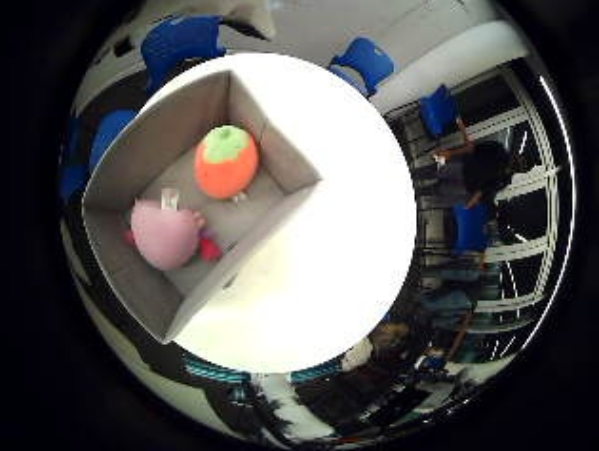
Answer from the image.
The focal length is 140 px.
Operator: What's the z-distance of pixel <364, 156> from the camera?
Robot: 40.7 centimeters
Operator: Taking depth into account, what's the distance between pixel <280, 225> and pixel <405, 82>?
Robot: 226.0 centimeters
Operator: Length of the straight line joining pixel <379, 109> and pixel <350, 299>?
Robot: 229.6 centimeters
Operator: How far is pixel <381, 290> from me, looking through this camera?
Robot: 44.9 centimeters
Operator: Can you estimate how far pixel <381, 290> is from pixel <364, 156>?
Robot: 47.6 centimeters
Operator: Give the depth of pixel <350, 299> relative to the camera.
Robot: 39.8 centimeters
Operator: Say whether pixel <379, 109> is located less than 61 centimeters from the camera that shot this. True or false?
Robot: false
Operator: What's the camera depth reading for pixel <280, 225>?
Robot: 15.6 centimeters
